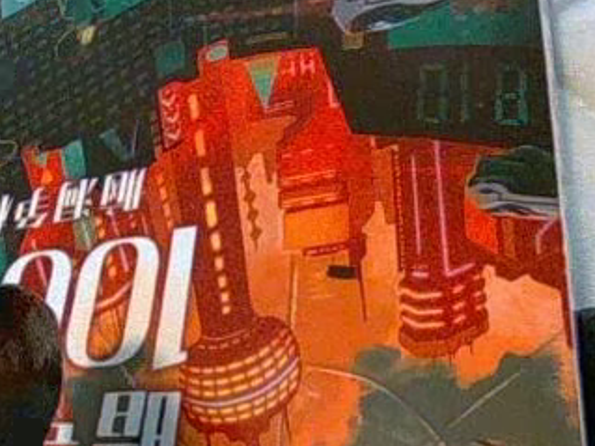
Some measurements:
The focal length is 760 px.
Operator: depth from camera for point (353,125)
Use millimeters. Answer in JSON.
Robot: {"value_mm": 121}
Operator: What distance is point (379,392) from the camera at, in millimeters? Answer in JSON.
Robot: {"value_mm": 100}
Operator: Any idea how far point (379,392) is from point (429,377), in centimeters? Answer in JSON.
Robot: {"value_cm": 0.7}
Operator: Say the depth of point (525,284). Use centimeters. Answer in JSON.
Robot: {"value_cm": 9.9}
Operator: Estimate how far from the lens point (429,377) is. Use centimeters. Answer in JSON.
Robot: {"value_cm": 9.8}
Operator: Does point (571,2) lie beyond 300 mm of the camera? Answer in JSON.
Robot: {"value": false}
